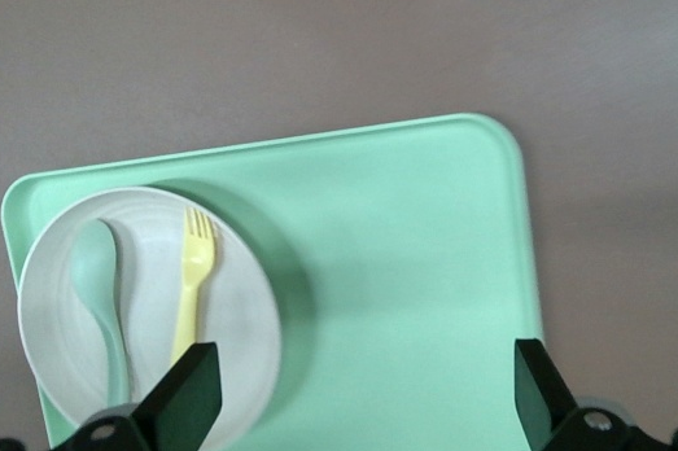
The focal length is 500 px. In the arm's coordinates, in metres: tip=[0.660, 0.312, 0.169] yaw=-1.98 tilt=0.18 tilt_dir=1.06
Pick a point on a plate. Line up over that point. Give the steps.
Plate: pixel (62, 340)
Going straight down, the gripper lands at: (429, 231)
Offset right in the picture ~ -0.266 m
Offset up in the picture ~ -0.082 m
Picture right, in the arm's axes = (cos(yaw), sin(yaw)) = (cos(-1.98), sin(-1.98)) = (-0.398, -0.917)
Picture up, in the arm's axes = (-sin(yaw), cos(yaw)) = (0.917, -0.398)
Move = offset right * picture right + offset up * picture up = -0.266 * (-0.398, -0.917) + (-0.082) * (0.917, -0.398) = (0.031, 0.277) m
New position = tip + move = (0.660, 0.312) + (0.031, 0.277) = (0.691, 0.589) m
Length of the move = sqrt(0.031**2 + 0.277**2) = 0.279 m
Lined up before the move (within 0.02 m)? 0.279 >= 0.02, so no
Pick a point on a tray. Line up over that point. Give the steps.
Tray: pixel (388, 232)
Going straight down, the gripper lands at: (429, 231)
Offset right in the picture ~ -0.028 m
Offset up in the picture ~ -0.001 m
Picture right, in the arm's axes = (cos(yaw), sin(yaw)) = (cos(-1.98), sin(-1.98)) = (-0.398, -0.917)
Picture up, in the arm's axes = (-sin(yaw), cos(yaw)) = (0.917, -0.398)
Move = offset right * picture right + offset up * picture up = -0.028 * (-0.398, -0.917) + (-0.001) * (0.917, -0.398) = (0.010, 0.026) m
New position = tip + move = (0.660, 0.312) + (0.010, 0.026) = (0.670, 0.338) m
Length of the move = sqrt(0.010**2 + 0.026**2) = 0.028 m
Lined up before the move (within 0.02 m)? 0.028 >= 0.02, so no
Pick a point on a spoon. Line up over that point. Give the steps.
Spoon: pixel (91, 261)
Going straight down, the gripper lands at: (429, 231)
Offset right in the picture ~ -0.236 m
Offset up in the picture ~ -0.022 m
Picture right, in the arm's axes = (cos(yaw), sin(yaw)) = (cos(-1.98), sin(-1.98)) = (-0.398, -0.917)
Picture up, in the arm's axes = (-sin(yaw), cos(yaw)) = (0.917, -0.398)
Move = offset right * picture right + offset up * picture up = -0.236 * (-0.398, -0.917) + (-0.022) * (0.917, -0.398) = (0.074, 0.225) m
New position = tip + move = (0.660, 0.312) + (0.074, 0.225) = (0.734, 0.537) m
Length of the move = sqrt(0.074**2 + 0.225**2) = 0.237 m
Lined up before the move (within 0.02 m)? 0.237 >= 0.02, so no
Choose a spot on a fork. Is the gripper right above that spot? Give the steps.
Fork: pixel (200, 235)
Going straight down, the gripper lands at: (429, 231)
Offset right in the picture ~ -0.158 m
Offset up in the picture ~ -0.003 m
Picture right, in the arm's axes = (cos(yaw), sin(yaw)) = (cos(-1.98), sin(-1.98)) = (-0.398, -0.917)
Picture up, in the arm's axes = (-sin(yaw), cos(yaw)) = (0.917, -0.398)
Move = offset right * picture right + offset up * picture up = -0.158 * (-0.398, -0.917) + (-0.003) * (0.917, -0.398) = (0.060, 0.146) m
New position = tip + move = (0.660, 0.312) + (0.060, 0.146) = (0.720, 0.458) m
Length of the move = sqrt(0.060**2 + 0.146**2) = 0.158 m
Lined up (within 0.02 m)? 0.158 >= 0.02, so no
